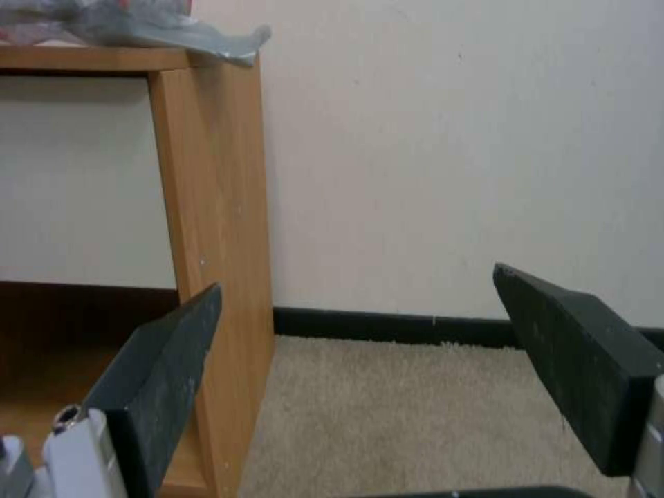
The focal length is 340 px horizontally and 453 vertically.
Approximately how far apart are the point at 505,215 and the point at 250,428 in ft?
1.920

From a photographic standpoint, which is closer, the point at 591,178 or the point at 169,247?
the point at 169,247

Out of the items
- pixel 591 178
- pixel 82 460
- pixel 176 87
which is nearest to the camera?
pixel 82 460

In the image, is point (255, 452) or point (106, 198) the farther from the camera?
point (255, 452)

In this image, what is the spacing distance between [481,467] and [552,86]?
20.68 inches

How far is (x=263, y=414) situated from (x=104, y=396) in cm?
56.9

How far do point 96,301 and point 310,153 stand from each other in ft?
1.662

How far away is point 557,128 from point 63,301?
97.3 centimetres

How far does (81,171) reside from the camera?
31.6 centimetres

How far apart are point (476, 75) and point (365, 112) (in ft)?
0.678

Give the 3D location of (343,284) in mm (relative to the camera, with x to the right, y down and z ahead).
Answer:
(25, 55, 760)

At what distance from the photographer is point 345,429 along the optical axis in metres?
0.594

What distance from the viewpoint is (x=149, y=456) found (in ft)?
0.258

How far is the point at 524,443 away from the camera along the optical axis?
585 mm

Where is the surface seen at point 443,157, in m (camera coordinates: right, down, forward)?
(0.219, -0.139, 0.661)

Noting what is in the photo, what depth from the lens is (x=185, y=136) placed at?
1.046ft

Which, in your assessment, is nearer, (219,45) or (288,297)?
(219,45)

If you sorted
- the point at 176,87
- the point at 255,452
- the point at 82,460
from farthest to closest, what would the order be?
the point at 255,452, the point at 176,87, the point at 82,460

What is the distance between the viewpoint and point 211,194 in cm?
38.6

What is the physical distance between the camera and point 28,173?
319mm

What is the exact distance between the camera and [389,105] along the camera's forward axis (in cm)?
63.2

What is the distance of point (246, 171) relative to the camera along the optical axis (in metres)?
0.512

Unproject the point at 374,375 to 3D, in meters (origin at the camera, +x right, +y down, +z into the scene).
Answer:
(0.087, 0.191, 0.690)
